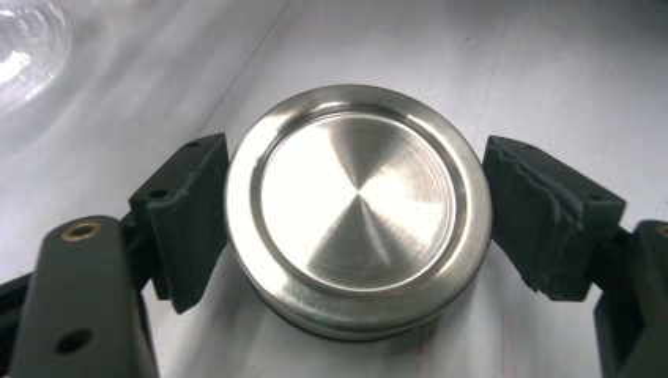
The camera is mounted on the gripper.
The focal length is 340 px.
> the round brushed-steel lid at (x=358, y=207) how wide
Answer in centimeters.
I'd put it at 6.4 centimeters.
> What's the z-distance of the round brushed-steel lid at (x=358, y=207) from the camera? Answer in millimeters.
Roughly 84 millimeters.
